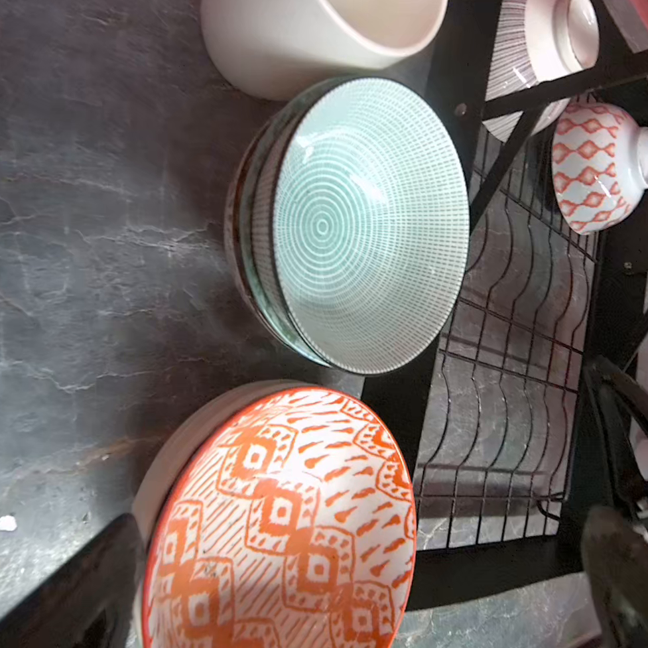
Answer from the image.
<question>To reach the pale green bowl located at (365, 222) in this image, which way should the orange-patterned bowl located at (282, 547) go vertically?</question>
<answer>Up.</answer>
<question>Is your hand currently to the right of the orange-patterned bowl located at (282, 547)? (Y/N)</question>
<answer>Y.</answer>
